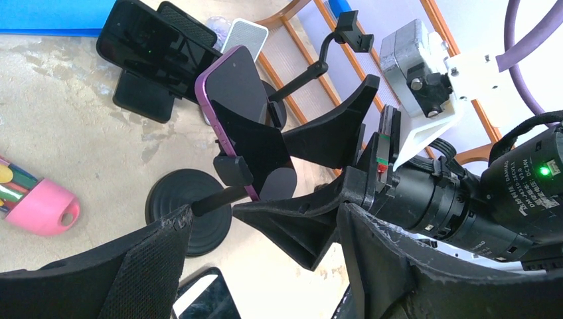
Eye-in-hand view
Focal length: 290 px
closest to lens, the surface at x=250, y=164 or the surface at x=316, y=90: the surface at x=250, y=164
the surface at x=402, y=265 to the surface at x=459, y=115 dist: 10.0 centimeters
3D distance between the surface at x=480, y=44 and the surface at x=56, y=225: 79.0 centimeters
measured distance the surface at x=388, y=187 to the surface at x=250, y=164: 9.7 centimeters
the surface at x=402, y=265 observed depth: 8.0 centimeters
the surface at x=459, y=115 vs the surface at x=480, y=44 farther: the surface at x=480, y=44
